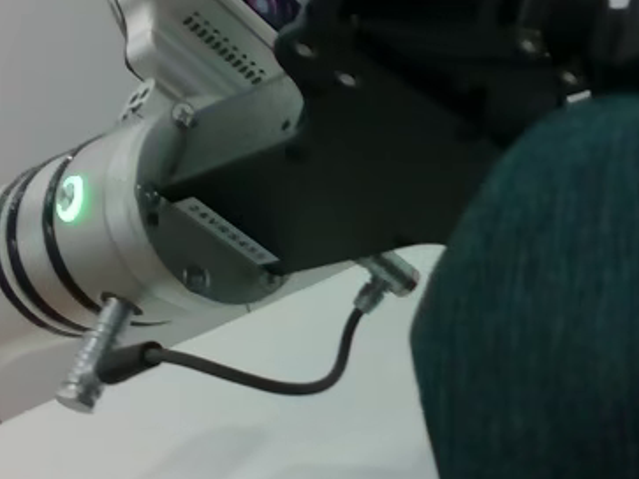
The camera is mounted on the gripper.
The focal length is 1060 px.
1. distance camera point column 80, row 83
1.401 metres
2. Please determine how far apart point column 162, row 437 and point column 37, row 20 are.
0.917 metres
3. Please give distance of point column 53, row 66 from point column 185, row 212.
1.179 metres
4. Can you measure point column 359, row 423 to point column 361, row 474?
0.049 metres
